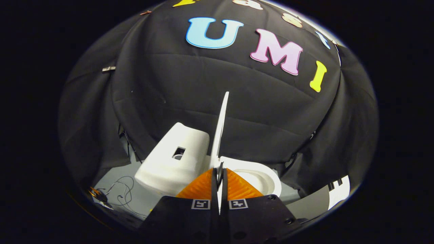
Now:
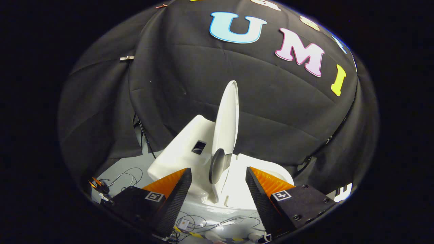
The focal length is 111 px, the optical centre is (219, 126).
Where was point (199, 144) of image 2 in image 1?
[179, 150]
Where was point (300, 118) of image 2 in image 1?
[280, 117]
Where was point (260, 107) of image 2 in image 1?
[238, 110]
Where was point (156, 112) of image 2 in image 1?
[139, 121]
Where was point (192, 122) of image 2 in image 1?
[171, 130]
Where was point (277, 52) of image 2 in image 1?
[252, 54]
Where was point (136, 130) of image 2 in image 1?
[122, 140]
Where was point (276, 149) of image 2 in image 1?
[259, 149]
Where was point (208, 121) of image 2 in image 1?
[186, 128]
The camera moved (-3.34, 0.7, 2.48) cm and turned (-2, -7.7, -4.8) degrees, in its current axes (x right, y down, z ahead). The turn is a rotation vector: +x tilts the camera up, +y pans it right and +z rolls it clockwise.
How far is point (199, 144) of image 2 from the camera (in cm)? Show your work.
Match in image 1: (179, 150)
Lens distortion: too large to triangulate
Estimated depth ≈ 39.0 cm
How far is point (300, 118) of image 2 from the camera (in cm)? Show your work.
Match in image 1: (280, 117)
Lens distortion: too large to triangulate
Estimated depth ≈ 65.9 cm
